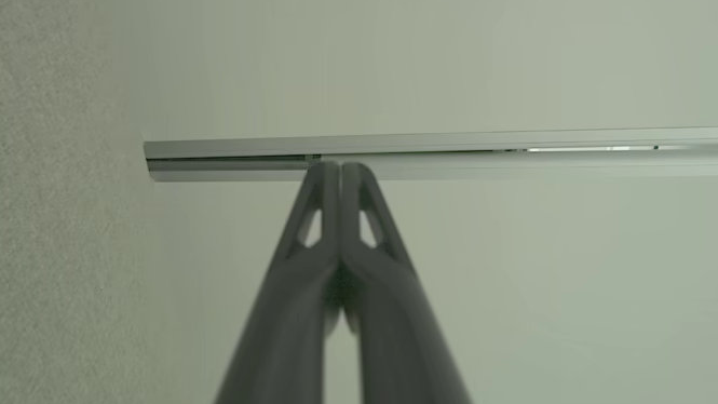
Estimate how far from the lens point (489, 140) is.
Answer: Approx. 73.2 centimeters
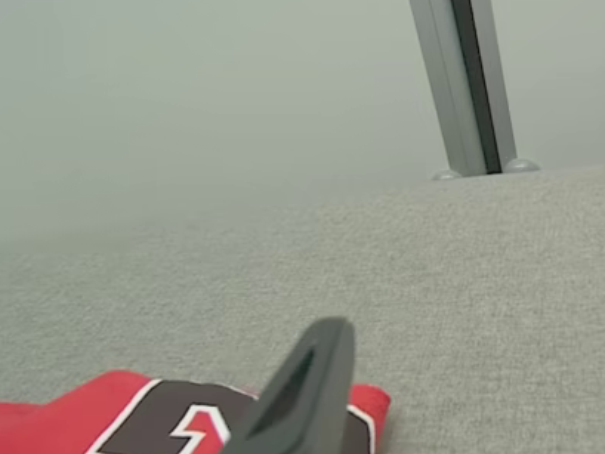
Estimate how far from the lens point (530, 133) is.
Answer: Approx. 71.4 centimeters
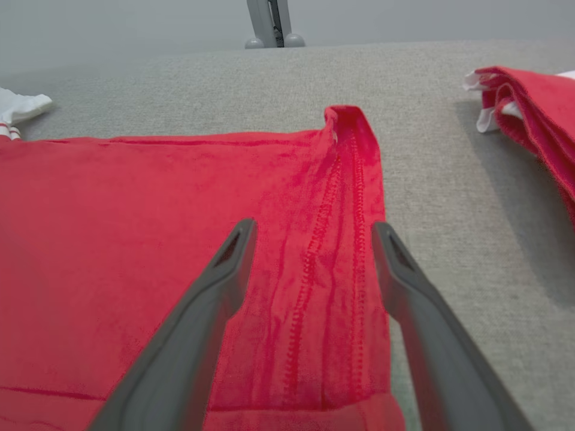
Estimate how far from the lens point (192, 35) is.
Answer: Approx. 57.9 centimeters
